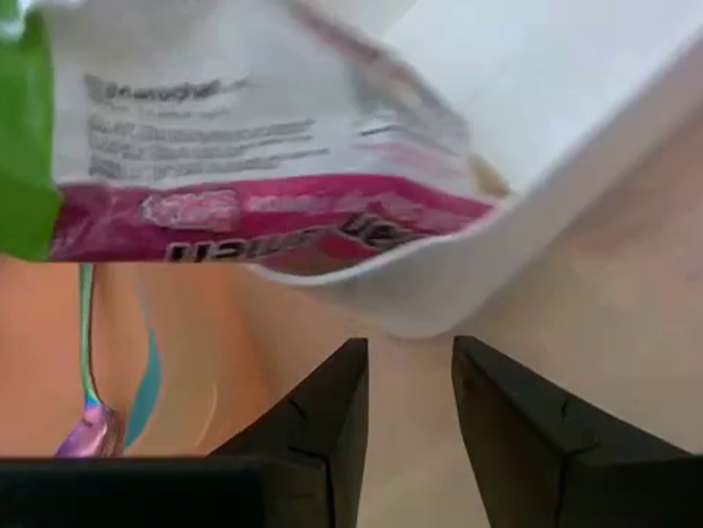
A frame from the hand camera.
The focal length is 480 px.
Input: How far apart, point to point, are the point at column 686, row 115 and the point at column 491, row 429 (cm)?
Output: approx. 14.3 cm
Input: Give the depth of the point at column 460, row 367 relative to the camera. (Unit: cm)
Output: approx. 9.5 cm
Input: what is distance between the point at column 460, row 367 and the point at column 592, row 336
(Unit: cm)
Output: approx. 7.0 cm
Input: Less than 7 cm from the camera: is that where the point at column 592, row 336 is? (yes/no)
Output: no
